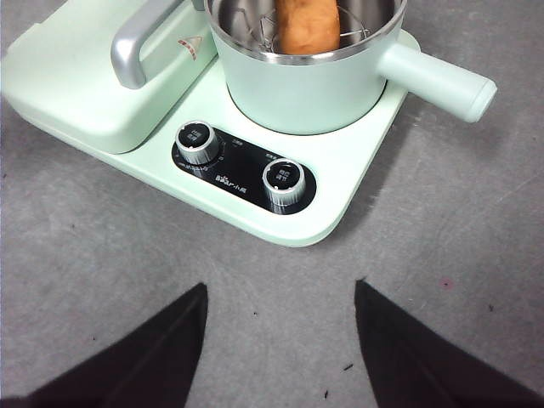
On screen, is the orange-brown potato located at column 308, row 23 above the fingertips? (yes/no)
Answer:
Yes.
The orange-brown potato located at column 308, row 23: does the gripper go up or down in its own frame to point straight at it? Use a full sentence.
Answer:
To aim directly at the orange-brown potato located at column 308, row 23, the end effector must shift, in its own frame, up.
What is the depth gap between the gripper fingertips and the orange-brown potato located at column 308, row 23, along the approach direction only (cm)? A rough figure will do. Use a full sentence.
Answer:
The approach-axis offset between the TCP and the orange-brown potato located at column 308, row 23 is 22 cm.
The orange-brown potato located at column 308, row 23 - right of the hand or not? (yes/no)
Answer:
yes
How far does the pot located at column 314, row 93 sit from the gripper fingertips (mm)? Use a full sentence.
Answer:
From the fingertips, the distance to the pot located at column 314, row 93 comes to 204 mm.
